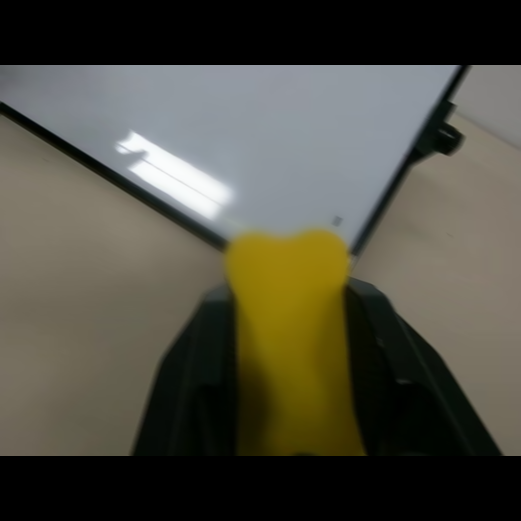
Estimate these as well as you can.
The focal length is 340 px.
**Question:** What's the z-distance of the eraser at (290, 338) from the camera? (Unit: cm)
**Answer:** 8.4 cm.

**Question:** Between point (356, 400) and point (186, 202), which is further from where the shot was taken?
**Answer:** Point (186, 202).

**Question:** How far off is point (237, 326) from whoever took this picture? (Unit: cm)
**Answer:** 8.5 cm.

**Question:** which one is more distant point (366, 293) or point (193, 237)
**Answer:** Point (193, 237).

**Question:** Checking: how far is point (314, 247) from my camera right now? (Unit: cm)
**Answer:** 9.3 cm.

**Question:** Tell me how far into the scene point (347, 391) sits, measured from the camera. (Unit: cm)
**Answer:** 7.9 cm.

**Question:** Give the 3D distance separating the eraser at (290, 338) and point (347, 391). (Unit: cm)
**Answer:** 1.8 cm.

